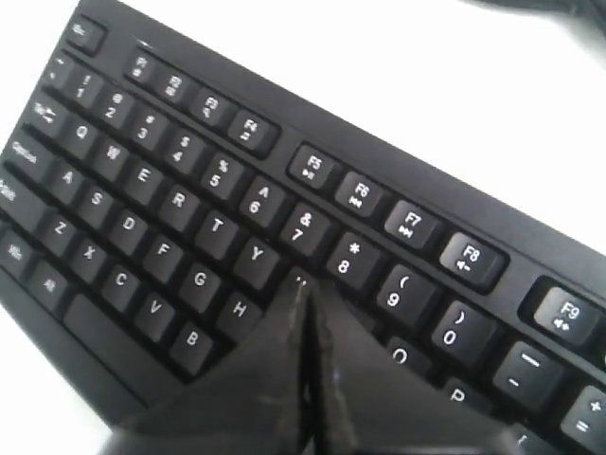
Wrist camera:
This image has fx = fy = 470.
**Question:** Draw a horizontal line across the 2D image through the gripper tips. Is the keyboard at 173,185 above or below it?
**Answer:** The keyboard at 173,185 appears above the gripper tips in the 2D image.

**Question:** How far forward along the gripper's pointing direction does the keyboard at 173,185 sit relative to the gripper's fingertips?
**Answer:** 0.071 meters or so.

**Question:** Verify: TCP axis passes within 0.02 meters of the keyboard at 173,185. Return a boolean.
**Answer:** False

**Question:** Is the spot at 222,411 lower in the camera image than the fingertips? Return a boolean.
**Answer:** True.

